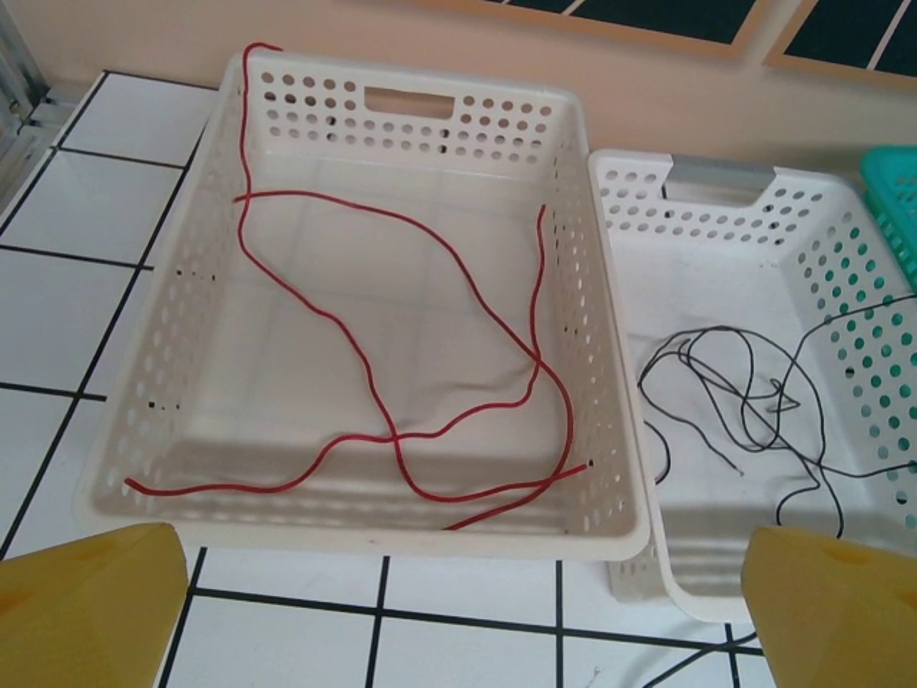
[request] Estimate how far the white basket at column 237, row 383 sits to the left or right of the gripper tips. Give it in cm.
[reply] 14.1 to the left
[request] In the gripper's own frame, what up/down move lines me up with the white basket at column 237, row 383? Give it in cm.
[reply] 10.7 down
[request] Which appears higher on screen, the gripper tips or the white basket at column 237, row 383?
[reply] the white basket at column 237, row 383
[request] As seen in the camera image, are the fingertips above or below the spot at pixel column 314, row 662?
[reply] above
